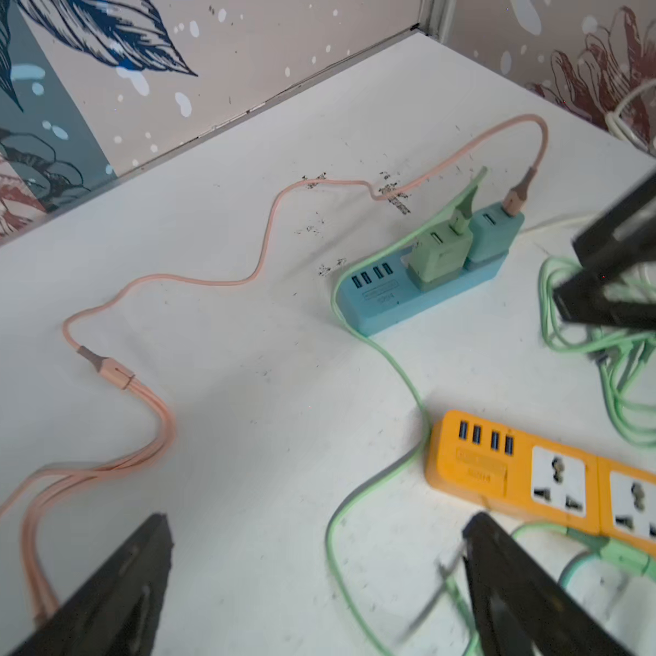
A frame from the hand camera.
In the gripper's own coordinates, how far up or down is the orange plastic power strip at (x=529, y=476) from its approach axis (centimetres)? Shift 11.0 cm down.
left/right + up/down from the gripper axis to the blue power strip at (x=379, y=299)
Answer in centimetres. It's 5.6 cm right and 3.8 cm down in the gripper's frame.
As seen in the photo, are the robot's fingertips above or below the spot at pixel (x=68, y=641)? The robot's fingertips appear above the spot at pixel (x=68, y=641) in the photo.
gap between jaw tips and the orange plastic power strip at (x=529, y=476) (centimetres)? The gap is 21.4 cm.
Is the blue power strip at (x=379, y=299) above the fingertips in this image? Yes.
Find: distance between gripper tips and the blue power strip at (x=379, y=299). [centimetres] Close to 23.4 cm.
